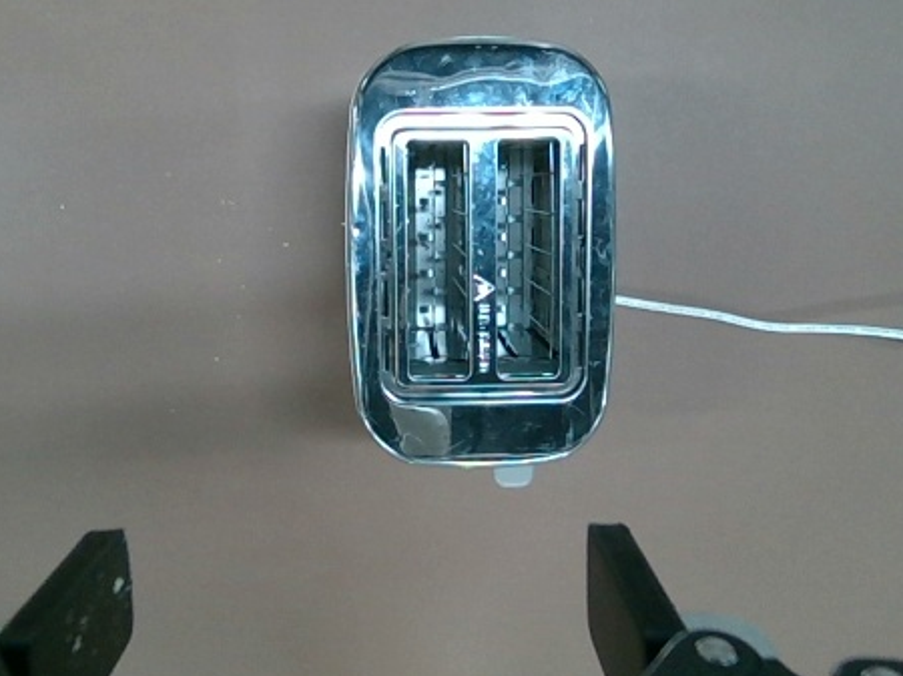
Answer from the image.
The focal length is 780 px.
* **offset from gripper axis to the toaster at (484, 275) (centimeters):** right: 6 and up: 2
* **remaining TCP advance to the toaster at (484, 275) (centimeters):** 29
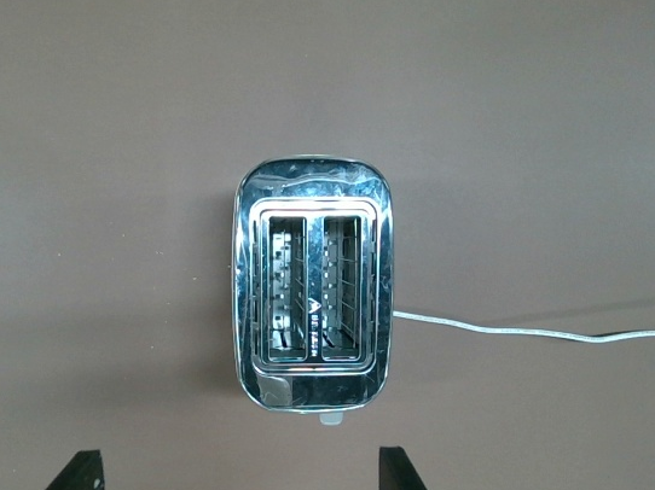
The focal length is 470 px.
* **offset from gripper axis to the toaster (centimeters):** right: 5 and up: 3
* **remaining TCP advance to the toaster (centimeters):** 30
